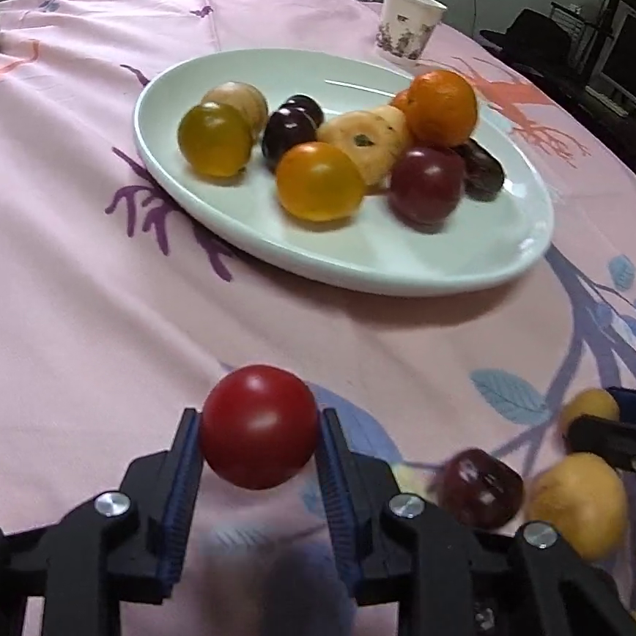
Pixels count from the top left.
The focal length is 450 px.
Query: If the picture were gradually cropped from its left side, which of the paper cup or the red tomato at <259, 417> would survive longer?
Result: the paper cup
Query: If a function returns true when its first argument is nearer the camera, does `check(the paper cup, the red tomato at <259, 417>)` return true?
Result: no
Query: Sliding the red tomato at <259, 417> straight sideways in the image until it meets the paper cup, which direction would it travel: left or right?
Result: right
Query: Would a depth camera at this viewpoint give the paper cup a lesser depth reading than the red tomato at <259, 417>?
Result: no
